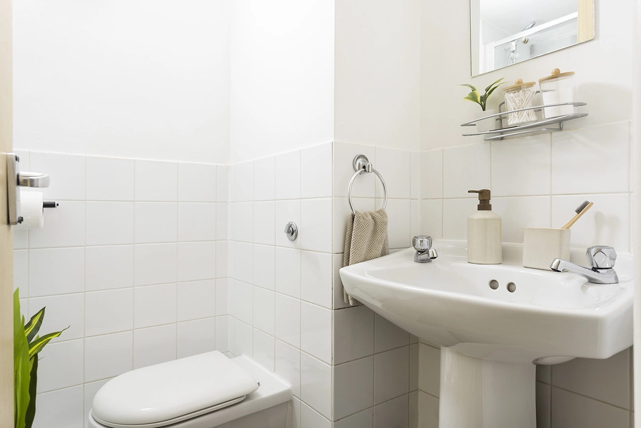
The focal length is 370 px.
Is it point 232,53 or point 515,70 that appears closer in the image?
point 515,70

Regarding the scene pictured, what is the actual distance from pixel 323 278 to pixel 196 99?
1.03m

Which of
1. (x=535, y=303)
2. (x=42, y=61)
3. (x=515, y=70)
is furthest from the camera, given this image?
(x=42, y=61)

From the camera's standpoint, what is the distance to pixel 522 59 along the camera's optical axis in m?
1.05

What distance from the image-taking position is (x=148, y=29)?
5.00 feet

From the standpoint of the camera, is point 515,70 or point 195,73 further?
point 195,73

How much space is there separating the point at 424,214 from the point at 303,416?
777 mm

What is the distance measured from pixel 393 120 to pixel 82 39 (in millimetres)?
1194

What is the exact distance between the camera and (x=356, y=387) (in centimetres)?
112

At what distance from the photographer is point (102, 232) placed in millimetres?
1410

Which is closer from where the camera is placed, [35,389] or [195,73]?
[35,389]

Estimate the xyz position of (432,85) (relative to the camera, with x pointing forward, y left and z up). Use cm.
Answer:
(129, -39, 45)

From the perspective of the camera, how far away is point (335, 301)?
1069 millimetres

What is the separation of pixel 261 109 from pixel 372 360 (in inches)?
39.1

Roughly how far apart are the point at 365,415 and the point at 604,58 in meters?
1.16

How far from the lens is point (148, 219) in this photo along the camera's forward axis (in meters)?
1.50

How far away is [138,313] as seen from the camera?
148cm

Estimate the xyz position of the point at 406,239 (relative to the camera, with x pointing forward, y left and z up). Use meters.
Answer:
(1.28, -0.29, -0.09)

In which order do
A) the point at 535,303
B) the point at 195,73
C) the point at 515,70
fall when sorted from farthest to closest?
the point at 195,73 > the point at 515,70 > the point at 535,303

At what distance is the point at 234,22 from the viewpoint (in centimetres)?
167

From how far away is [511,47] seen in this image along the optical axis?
3.53 ft

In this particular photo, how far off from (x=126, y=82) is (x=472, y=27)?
1287 millimetres

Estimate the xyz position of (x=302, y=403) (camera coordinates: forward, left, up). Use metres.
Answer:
(1.19, 0.06, -0.61)
